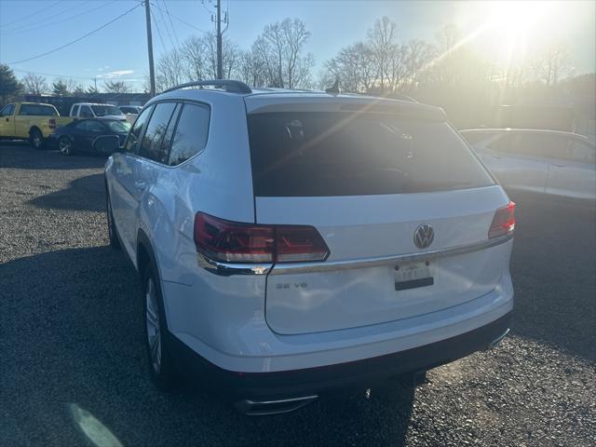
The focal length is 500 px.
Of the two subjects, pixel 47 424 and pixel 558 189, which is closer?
pixel 47 424

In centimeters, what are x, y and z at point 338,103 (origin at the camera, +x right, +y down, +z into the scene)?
(22, -65, 270)

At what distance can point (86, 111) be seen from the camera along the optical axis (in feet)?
76.5

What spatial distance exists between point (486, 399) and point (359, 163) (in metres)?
1.80

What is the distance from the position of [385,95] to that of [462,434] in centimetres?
224

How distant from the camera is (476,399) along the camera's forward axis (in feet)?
10.5

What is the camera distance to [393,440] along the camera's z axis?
2.77m

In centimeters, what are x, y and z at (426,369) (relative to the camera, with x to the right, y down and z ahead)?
(66, 74, 255)

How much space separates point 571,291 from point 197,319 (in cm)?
441

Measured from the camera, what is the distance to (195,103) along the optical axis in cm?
315

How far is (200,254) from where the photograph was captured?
227 cm

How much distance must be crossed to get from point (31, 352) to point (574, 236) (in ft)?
24.5

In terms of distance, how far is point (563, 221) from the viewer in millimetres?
8758

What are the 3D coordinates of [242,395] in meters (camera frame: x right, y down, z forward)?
(-0.24, 0.75, 2.19)

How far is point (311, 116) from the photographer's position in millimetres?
2662

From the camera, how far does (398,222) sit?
2.33 m

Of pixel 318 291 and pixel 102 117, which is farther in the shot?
pixel 102 117

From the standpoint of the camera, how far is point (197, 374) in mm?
2361

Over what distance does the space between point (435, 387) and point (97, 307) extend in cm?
287

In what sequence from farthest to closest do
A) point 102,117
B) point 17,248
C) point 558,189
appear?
point 102,117 → point 558,189 → point 17,248

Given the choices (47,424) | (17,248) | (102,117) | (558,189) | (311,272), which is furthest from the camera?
(102,117)

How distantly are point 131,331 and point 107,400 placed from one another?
0.96 m

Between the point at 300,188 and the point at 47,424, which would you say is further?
the point at 47,424
